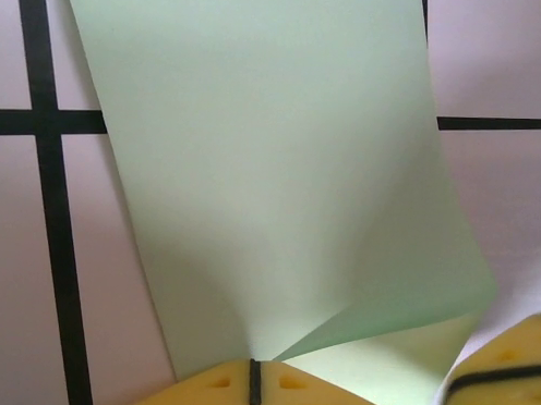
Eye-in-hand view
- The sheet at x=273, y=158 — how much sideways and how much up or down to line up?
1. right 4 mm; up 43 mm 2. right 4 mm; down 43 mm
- 1
